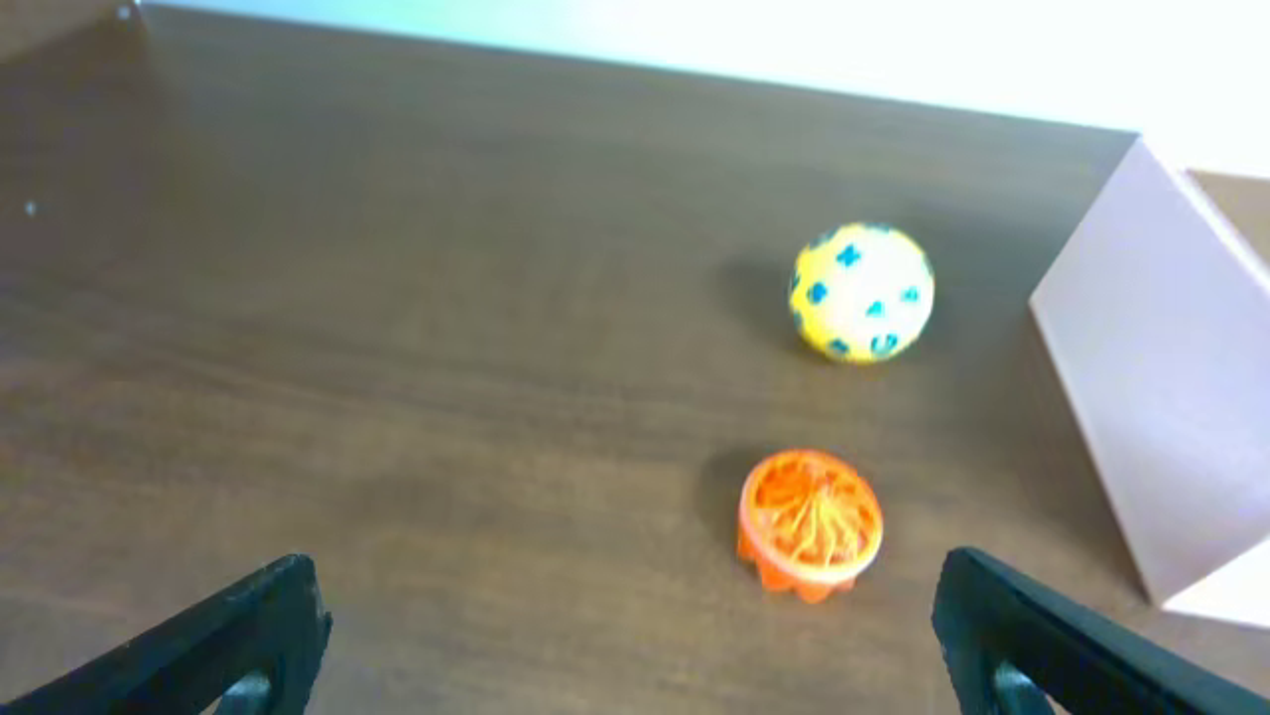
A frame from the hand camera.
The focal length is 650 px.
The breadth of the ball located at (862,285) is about 6.4 cm.
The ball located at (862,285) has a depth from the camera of 28.3 cm.
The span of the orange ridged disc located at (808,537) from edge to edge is 5.1 cm.
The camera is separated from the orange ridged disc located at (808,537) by 23.0 cm.
